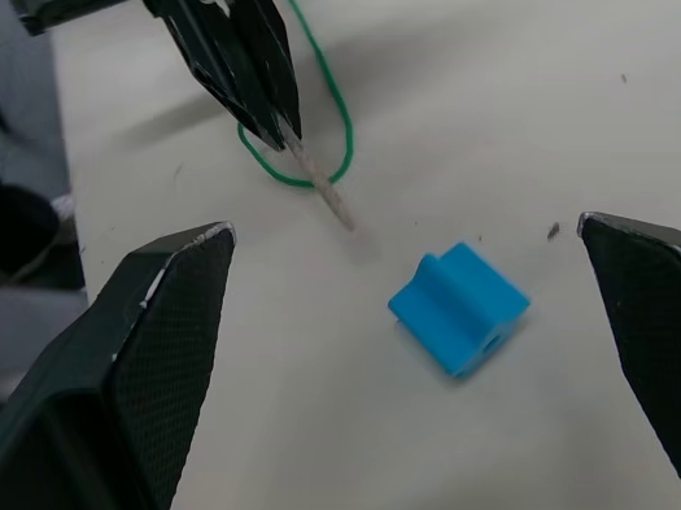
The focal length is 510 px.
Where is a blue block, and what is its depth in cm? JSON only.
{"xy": [459, 308], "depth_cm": 14.7}
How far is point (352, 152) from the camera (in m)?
0.207
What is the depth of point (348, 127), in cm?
21.4
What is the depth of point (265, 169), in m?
0.209
